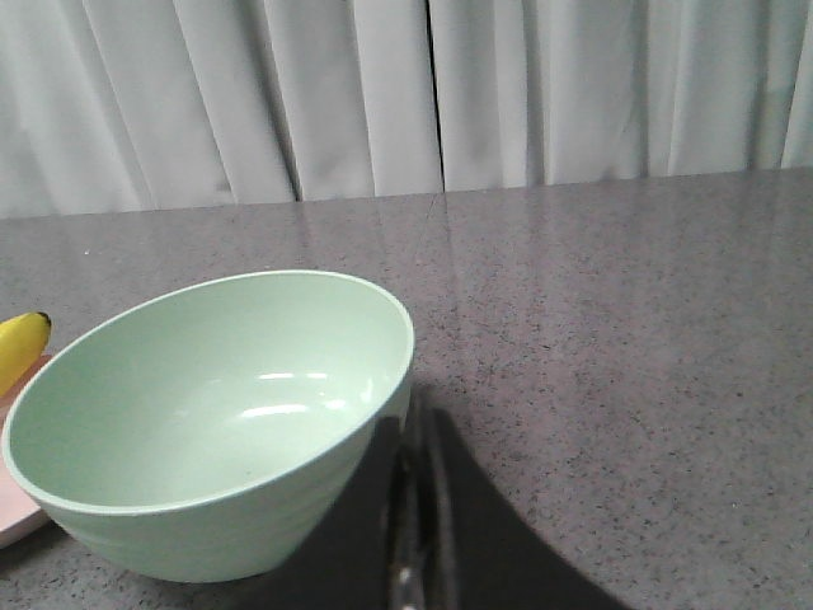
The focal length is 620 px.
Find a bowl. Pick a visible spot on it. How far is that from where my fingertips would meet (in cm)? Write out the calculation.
Where the fingertips would meet: at (418, 462), depth ≈ 11.7 cm
Bowl: at (192, 407), depth ≈ 39.3 cm
Ahead = object depth − fingertip depth = 39.3 − 11.7 = 27.6 cm
Right of the fingertips ≈ -13.4 cm
Down from the fingertips ≈ 4.1 cm
Total distance = √(ahead² + right² + down²) = √(27.6² + (-13.4)² + 4.1²) = 31.0 cm
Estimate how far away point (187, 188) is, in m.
0.84
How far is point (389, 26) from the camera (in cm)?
70.5
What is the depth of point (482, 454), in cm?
37.3
